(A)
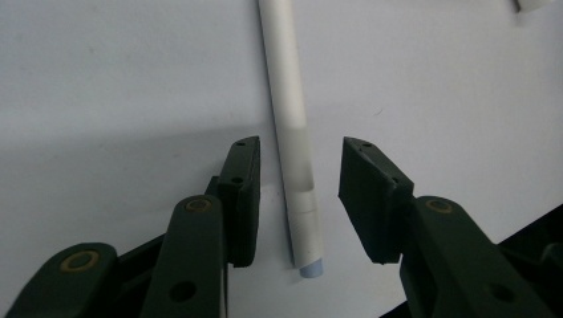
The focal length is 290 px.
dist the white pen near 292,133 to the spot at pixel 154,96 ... 53 millimetres.
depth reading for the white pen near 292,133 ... 118 millimetres.
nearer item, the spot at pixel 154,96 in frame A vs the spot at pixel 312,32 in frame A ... The spot at pixel 154,96 in frame A.
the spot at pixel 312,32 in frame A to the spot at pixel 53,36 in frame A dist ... 95 millimetres.
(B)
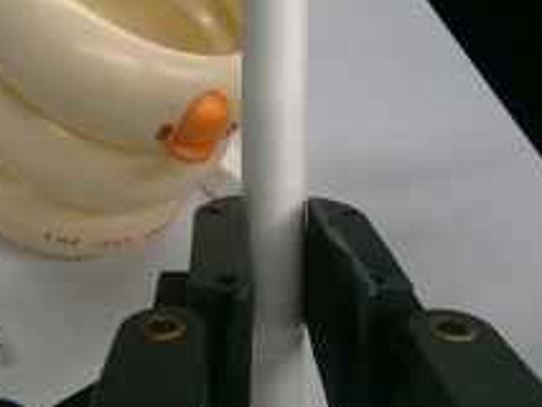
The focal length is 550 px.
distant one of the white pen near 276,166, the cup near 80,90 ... The cup.
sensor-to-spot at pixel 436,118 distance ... 445 millimetres.
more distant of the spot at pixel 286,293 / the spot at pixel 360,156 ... The spot at pixel 360,156.
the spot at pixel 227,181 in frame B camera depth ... 250 millimetres.
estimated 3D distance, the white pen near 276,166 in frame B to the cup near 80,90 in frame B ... 69 millimetres.
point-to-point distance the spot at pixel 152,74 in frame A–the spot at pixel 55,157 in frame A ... 39 millimetres.
